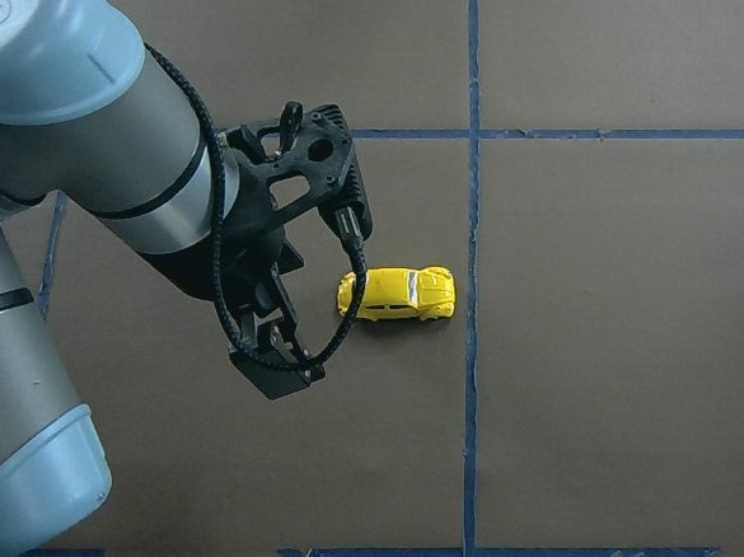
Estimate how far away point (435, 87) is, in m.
0.921
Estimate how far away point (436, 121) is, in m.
0.900
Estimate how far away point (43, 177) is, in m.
0.376
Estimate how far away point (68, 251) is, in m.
0.852
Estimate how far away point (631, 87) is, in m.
0.923
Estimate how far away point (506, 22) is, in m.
0.944
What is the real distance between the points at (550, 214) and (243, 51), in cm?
36.6
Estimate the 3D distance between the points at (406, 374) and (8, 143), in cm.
49.5
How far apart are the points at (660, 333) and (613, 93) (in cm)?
25.7
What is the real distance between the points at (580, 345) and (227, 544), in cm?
35.4
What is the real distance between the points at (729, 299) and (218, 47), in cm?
58.0
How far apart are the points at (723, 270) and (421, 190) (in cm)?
30.2
